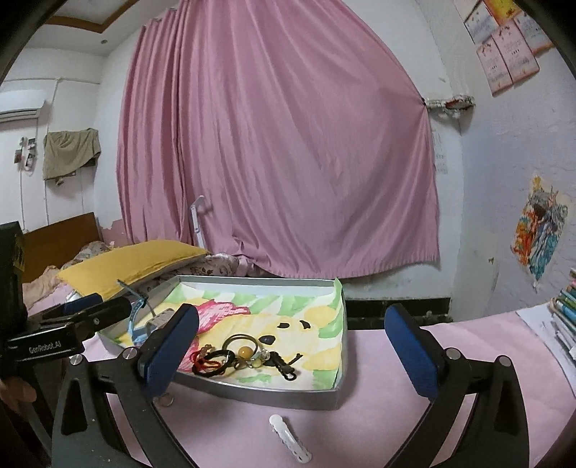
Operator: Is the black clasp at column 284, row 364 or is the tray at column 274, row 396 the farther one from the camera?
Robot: The black clasp
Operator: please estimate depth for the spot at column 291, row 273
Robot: Approx. 1402 millimeters
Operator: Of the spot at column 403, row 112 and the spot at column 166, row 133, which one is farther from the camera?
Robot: The spot at column 166, row 133
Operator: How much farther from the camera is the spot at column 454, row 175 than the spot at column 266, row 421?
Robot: Approx. 856 millimeters
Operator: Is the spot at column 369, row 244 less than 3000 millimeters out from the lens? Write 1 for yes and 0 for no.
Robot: 1
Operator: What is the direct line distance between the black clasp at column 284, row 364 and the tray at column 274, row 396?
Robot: Approx. 62 millimeters
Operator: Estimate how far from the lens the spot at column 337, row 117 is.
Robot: Approx. 1069 millimeters
